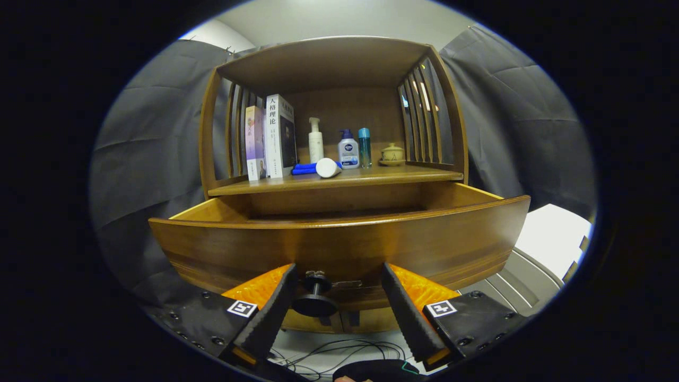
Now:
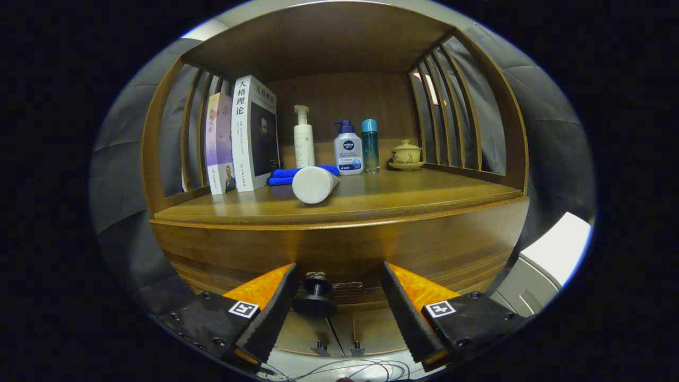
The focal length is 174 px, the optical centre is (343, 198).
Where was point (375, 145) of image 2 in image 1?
[368, 148]
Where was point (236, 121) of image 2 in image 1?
[269, 128]
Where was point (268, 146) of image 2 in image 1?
[290, 147]
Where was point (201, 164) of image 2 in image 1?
[240, 158]
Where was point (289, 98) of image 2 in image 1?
[304, 109]
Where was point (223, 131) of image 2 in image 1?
[258, 135]
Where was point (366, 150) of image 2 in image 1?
[361, 151]
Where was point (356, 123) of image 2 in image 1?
[354, 131]
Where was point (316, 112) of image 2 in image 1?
[325, 120]
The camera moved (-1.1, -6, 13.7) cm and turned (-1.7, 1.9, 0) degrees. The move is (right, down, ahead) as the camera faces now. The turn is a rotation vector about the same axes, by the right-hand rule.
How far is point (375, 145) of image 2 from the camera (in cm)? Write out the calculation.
In image 1: (368, 148)
Lens distortion: too large to triangulate
Estimated depth ≈ 37.0 cm
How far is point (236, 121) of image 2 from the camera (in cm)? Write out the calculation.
In image 1: (269, 128)
Lens distortion: too large to triangulate
Estimated depth ≈ 24.4 cm
